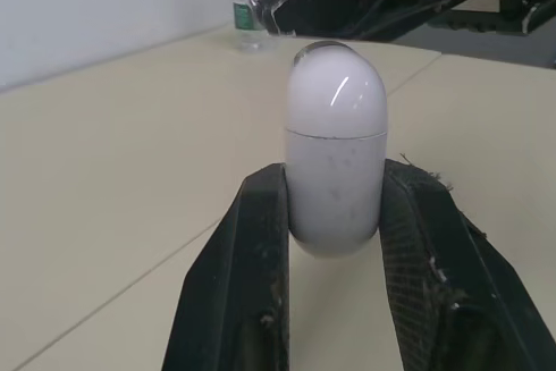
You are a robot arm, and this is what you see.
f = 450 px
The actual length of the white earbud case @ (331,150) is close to 4.2 centimetres.
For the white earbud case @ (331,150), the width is 1.9 centimetres.
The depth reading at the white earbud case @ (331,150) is 8.1 centimetres.
